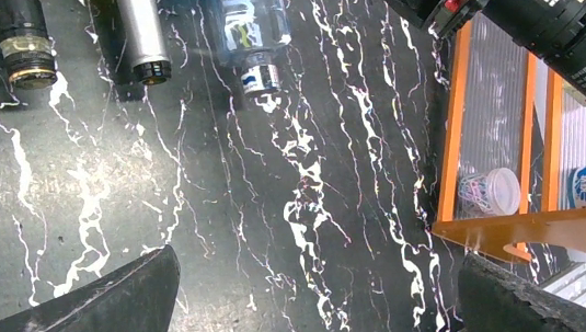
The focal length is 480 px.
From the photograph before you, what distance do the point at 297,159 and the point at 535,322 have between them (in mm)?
418

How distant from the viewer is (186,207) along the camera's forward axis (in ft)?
1.39

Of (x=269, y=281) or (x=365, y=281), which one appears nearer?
(x=269, y=281)

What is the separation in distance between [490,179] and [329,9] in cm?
28.1

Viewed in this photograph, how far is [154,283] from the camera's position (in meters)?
0.12

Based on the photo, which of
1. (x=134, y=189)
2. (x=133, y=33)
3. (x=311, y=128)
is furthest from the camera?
(x=311, y=128)

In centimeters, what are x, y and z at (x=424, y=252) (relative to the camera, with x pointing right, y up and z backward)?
(16.5, -10.9, -58.1)

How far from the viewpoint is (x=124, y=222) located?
15.42 inches

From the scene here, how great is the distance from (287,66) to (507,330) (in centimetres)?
44.2

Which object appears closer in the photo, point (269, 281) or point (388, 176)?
point (269, 281)

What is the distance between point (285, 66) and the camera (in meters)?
0.51

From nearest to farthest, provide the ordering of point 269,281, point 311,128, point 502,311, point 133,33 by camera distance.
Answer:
1. point 502,311
2. point 133,33
3. point 269,281
4. point 311,128

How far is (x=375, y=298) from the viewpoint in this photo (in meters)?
0.53

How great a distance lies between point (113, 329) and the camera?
0.318 feet

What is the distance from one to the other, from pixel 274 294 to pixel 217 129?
16.6 cm

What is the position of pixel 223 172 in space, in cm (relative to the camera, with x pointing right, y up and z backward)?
(-6.4, -0.7, -44.9)

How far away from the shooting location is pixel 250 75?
42.3 centimetres

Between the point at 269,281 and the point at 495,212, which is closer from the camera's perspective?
the point at 269,281

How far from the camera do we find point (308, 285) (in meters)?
0.48

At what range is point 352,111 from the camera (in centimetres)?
55.2

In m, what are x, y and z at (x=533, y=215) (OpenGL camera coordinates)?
(0.248, -0.050, -0.470)

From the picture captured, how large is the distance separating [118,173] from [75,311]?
32.4 cm

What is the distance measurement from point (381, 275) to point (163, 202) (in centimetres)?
26.4
